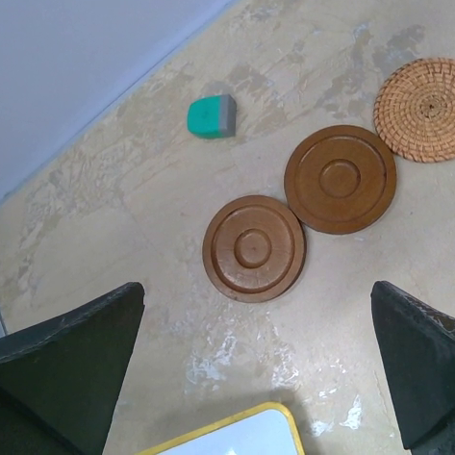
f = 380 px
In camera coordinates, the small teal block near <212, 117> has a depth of 16.1in.
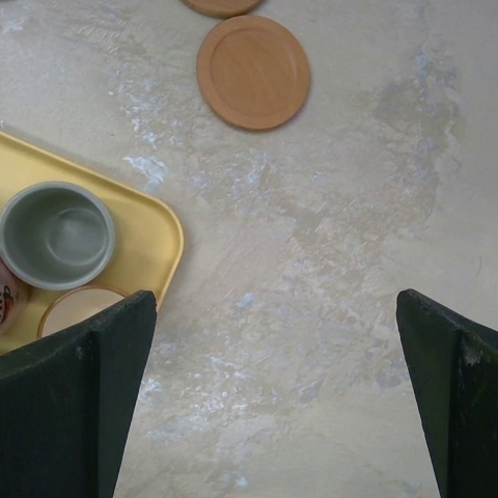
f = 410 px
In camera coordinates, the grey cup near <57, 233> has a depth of 11.3in.
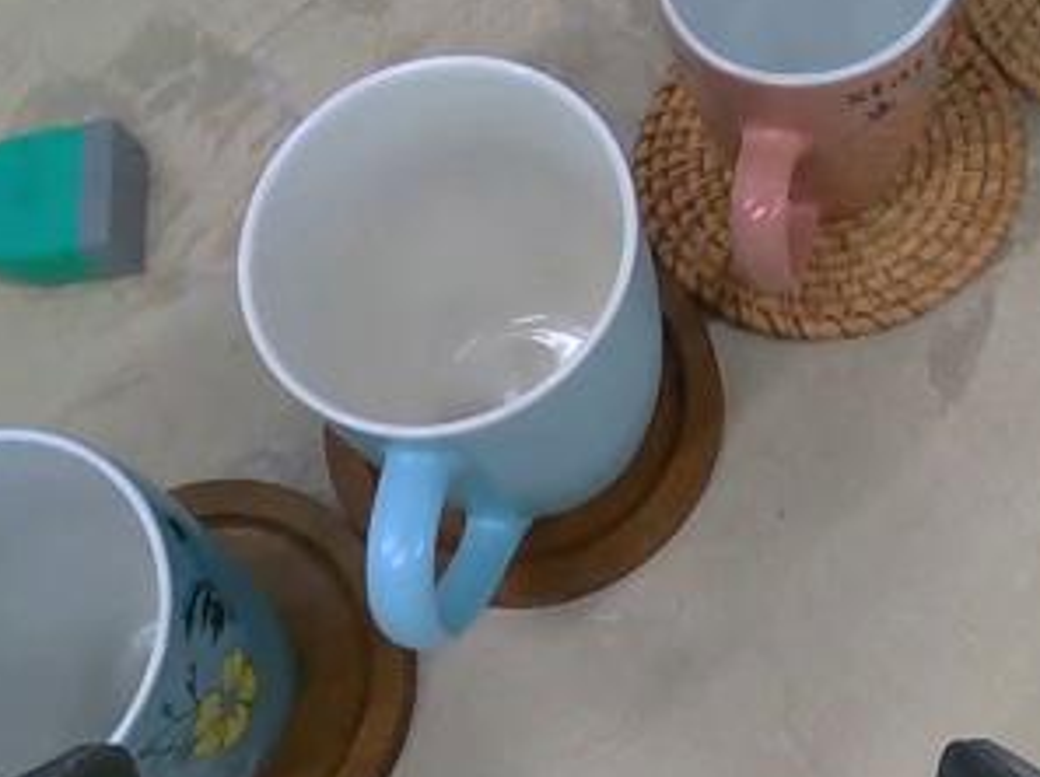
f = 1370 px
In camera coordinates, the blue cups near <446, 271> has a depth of 13.1in.
